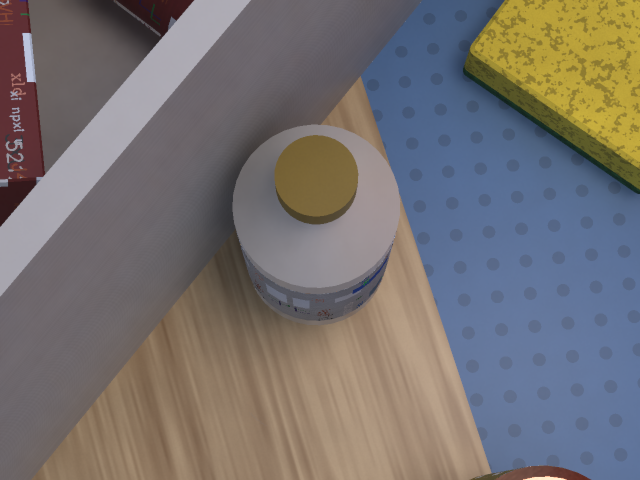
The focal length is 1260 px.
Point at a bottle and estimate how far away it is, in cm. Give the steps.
Location: (316, 222)
Edge pixels: (235, 225), (397, 225)
Size in pixels = 397 - 235 = 162 px
True size ≈ 6.3 cm
Distance from the camera = focal length * true size / size in pixels = 1260 * 6.3 / 162 = 49.0 cm
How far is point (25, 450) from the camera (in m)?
0.524
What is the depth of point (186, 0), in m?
0.552
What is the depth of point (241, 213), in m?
0.487
